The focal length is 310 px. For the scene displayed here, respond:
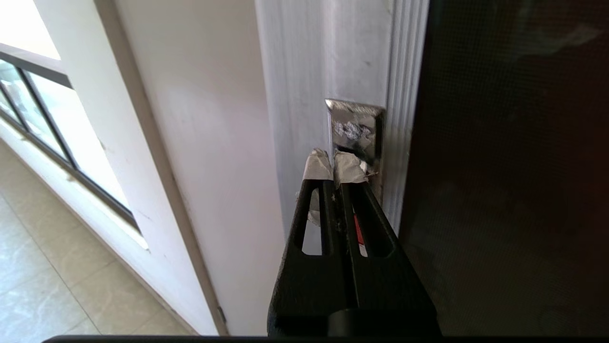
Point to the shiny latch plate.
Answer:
(354,126)

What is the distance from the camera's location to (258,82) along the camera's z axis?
0.435 meters

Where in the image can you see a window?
[37, 119]

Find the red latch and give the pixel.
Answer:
(358, 233)

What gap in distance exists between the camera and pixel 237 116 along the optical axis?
0.497m

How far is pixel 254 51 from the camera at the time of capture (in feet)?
1.349

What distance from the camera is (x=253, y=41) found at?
1.325ft

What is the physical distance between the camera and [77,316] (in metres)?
1.776

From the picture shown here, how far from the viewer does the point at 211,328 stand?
1.303m

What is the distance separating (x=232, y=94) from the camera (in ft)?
1.574
